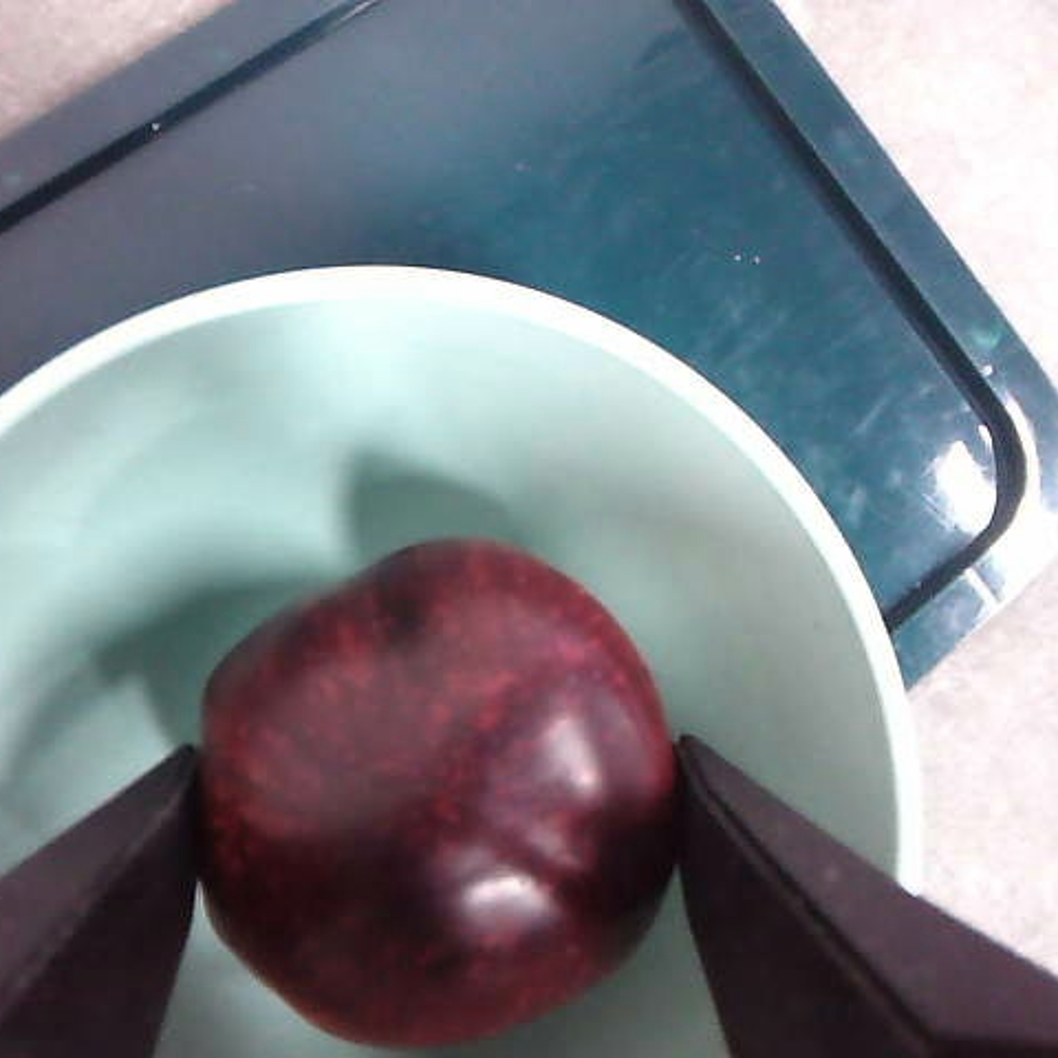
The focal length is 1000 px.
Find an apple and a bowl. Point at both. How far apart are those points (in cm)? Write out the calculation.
Apple: at (437, 825), depth ≈ 9.6 cm
Bowl: at (272, 430), depth ≈ 14.6 cm
Gap across the image ≈ 4.9 cm
Depth gap = 14.6 - 9.6 = 5.0 cm
Straight-line distance = sqrt(gap across the image^2 + depth gap^2) = sqrt(4.9^2 + 5.0^2) = 7.0 cm
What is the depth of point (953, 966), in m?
0.074
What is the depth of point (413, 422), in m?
0.150
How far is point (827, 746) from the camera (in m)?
0.123
